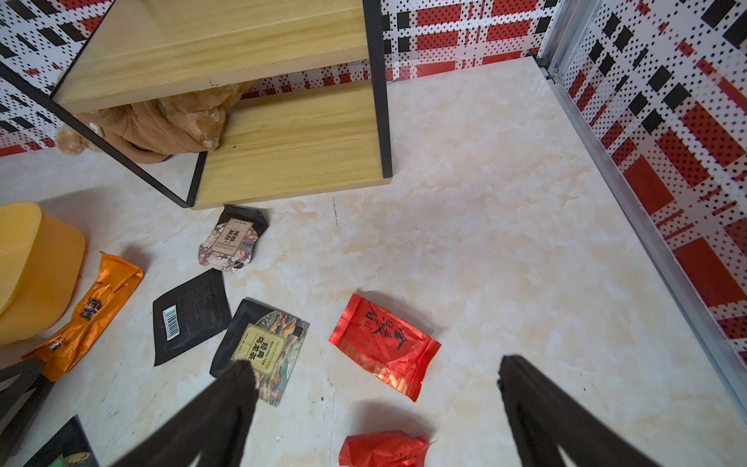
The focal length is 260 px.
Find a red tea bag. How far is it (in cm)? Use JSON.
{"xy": [392, 351], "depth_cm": 26.0}
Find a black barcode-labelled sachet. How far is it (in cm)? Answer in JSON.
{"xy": [169, 313], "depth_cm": 32.1}
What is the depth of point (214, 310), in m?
0.317
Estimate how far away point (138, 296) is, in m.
0.339
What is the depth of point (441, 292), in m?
0.303
